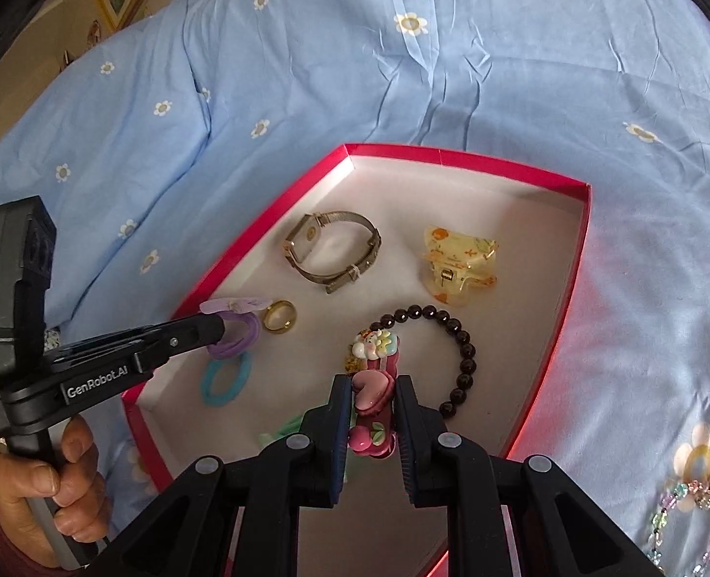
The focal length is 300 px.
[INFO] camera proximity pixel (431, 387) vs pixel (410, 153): Pixel (431, 387).
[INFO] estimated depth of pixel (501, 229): 0.172 m.
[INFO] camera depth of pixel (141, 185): 0.516 m.
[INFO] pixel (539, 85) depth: 0.252 m.
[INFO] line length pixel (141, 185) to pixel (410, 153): 0.608 m.
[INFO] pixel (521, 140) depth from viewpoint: 0.213 m.
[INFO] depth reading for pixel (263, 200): 0.316 m.
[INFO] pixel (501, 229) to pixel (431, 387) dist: 0.110 m.
